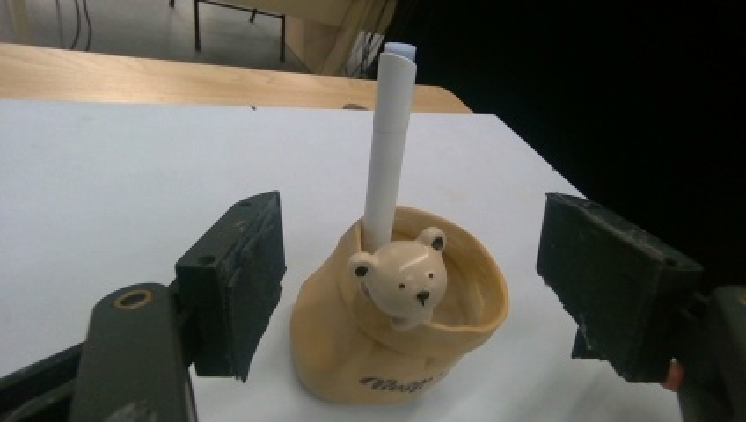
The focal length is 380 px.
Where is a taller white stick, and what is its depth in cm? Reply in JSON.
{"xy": [396, 67], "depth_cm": 12.8}
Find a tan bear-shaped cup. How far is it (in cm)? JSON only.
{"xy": [382, 336], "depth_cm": 14.4}
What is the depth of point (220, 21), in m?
1.97
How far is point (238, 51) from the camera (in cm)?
181.1
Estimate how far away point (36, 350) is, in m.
0.15
